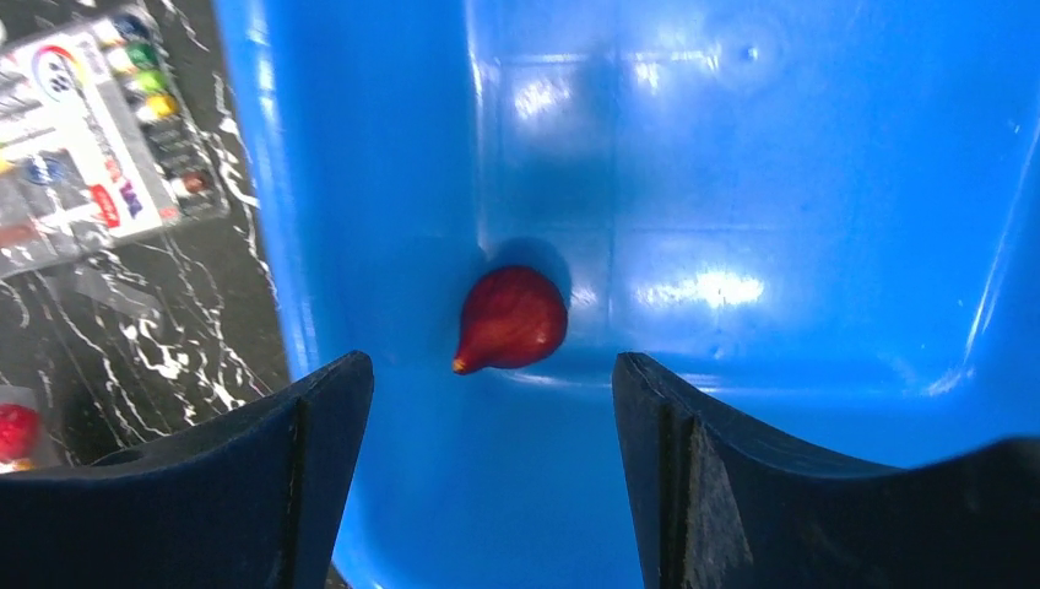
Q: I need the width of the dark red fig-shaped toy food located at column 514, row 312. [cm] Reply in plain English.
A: Width-wise, the dark red fig-shaped toy food located at column 514, row 312 comes in at 4.7 cm.
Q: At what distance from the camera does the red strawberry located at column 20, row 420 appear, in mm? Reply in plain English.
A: The range from the camera to the red strawberry located at column 20, row 420 is 337 mm.
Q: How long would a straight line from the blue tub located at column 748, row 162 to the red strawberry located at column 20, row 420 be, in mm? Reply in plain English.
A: From the blue tub located at column 748, row 162 to the red strawberry located at column 20, row 420 it is 455 mm.
